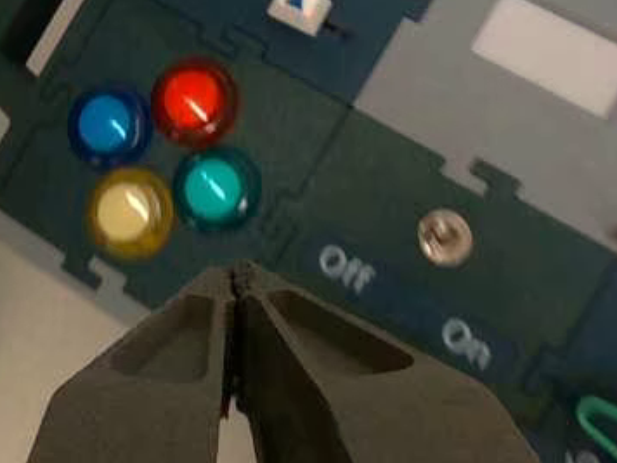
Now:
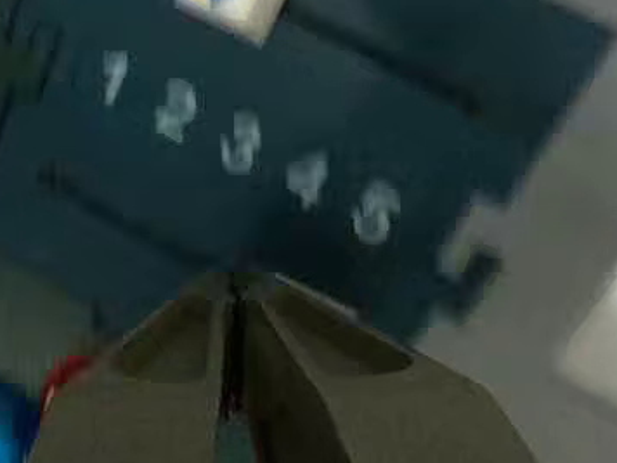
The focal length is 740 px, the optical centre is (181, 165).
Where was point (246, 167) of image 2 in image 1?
out of view
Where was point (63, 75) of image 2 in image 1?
out of view
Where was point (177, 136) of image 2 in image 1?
out of view
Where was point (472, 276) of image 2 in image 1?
out of view
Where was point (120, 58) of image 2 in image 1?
out of view
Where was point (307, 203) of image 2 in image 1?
out of view
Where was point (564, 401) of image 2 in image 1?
[478, 67]
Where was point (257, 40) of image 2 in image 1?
out of view
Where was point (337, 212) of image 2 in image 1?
out of view
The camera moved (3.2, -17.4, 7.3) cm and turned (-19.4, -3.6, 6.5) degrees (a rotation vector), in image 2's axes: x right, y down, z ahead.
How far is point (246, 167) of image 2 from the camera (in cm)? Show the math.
Match in image 1: out of view, so can't triangulate
Depth by eye ≈ 15.1 cm
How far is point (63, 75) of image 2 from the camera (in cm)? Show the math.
Match in image 1: out of view, so can't triangulate
Depth by eye ≈ 15.6 cm
